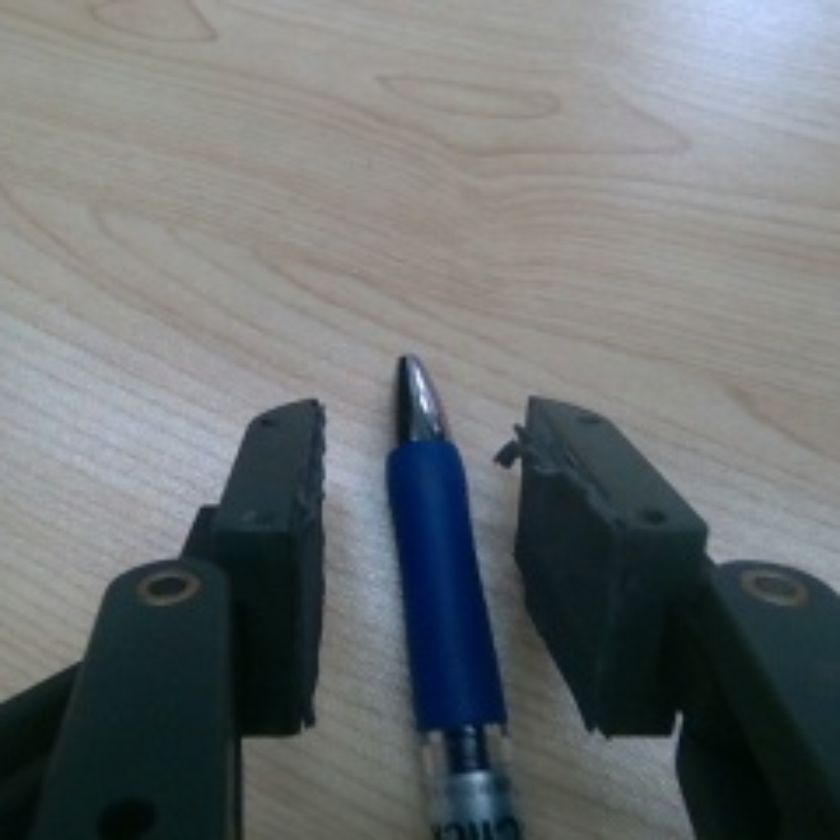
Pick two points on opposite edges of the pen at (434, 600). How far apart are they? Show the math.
Physical size ≈ 1.0 cm
Endpoints: (404, 605), (480, 595)
Size in pixels = √((480 - 404)² + (605 - 595)²) = 77 px
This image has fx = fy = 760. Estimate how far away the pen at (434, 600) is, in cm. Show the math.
Distance = focal length · physical size / size in pixels = 760 · 1.0 / 77 = 9.9 cm
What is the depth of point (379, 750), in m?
0.103
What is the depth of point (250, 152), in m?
0.147
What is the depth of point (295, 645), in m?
0.073
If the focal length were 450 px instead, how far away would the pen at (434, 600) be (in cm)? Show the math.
Distance = focal length · physical size / size in pixels = 450 · 1.0 / 77 = 5.8 cm
